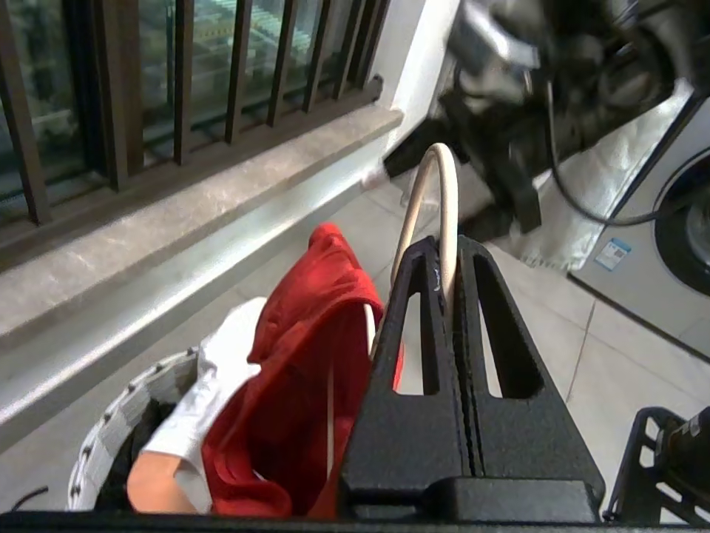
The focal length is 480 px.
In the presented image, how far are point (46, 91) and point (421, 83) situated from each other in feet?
3.177

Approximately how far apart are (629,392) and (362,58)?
3.798 ft

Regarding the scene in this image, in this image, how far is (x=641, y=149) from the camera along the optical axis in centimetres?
69.8

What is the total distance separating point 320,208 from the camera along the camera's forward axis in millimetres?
1319

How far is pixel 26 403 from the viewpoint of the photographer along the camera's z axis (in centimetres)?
82.5

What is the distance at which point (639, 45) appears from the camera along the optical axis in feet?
0.887

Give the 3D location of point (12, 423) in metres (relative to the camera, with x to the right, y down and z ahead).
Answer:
(-0.543, 0.250, 0.818)

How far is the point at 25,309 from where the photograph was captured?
71.1 cm

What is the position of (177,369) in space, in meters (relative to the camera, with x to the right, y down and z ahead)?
(-0.229, 0.134, 0.650)

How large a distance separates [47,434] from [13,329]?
280 millimetres

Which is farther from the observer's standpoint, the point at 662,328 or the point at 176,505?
the point at 662,328

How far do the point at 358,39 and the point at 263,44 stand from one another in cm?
33.2

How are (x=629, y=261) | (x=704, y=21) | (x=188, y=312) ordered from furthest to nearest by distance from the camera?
(x=629, y=261) → (x=188, y=312) → (x=704, y=21)

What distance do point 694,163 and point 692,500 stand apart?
961 millimetres

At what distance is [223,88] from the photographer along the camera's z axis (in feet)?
3.097

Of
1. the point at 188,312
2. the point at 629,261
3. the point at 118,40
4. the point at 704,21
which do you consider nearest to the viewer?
the point at 704,21

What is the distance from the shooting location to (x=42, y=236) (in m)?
0.748

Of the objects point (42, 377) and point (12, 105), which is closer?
point (12, 105)

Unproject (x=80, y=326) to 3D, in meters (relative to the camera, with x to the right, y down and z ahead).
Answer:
(-0.447, 0.099, 0.831)

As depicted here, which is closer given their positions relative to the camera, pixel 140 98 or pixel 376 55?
pixel 140 98

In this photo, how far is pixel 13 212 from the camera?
28.86 inches

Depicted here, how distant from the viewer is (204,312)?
112.4 centimetres

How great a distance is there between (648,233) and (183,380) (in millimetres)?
1284
